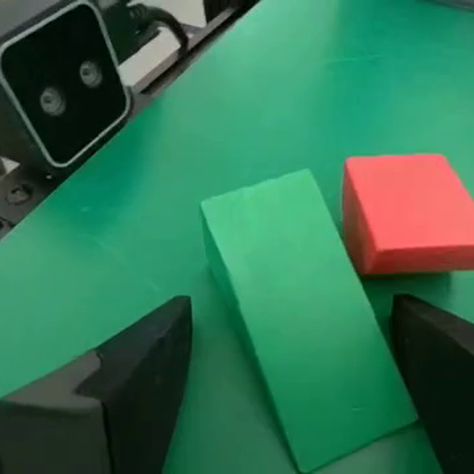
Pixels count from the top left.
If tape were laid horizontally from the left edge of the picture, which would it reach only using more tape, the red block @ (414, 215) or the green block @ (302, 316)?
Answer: The red block.
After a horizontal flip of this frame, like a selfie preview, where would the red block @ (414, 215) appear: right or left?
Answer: Left.
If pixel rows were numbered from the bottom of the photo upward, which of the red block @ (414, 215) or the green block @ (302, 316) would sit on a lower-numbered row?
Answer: The green block.
